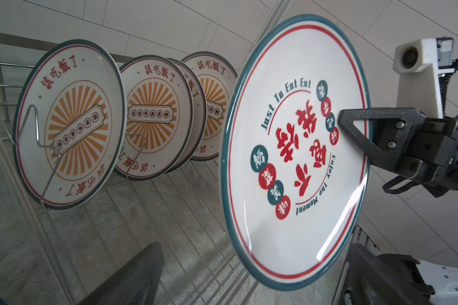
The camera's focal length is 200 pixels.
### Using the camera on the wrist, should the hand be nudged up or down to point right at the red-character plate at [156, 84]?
The gripper should go up.

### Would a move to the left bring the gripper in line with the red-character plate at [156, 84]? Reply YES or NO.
YES

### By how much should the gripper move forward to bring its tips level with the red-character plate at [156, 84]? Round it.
Something like 26 centimeters.

